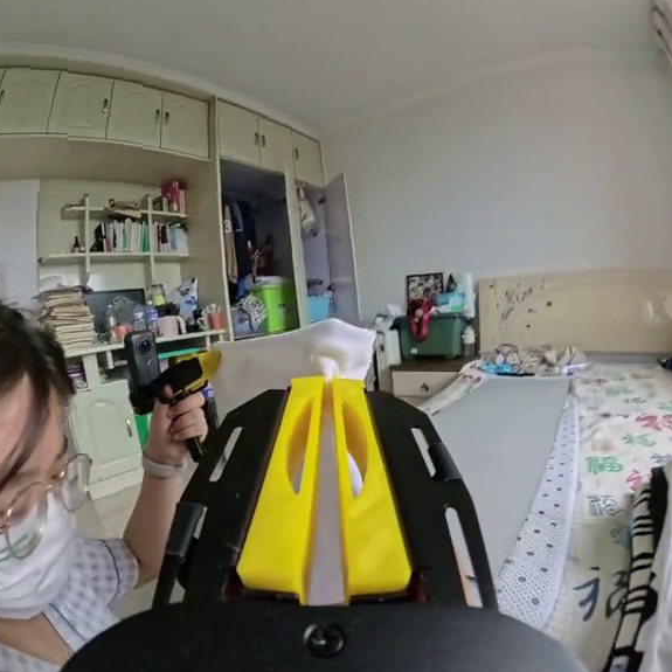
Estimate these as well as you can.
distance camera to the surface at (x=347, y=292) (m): 4.00
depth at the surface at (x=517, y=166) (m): 2.86
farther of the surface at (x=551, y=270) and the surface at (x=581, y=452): surface at (x=551, y=270)
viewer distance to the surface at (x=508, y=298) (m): 2.97
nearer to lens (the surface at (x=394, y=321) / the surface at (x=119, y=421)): surface at (x=119, y=421)
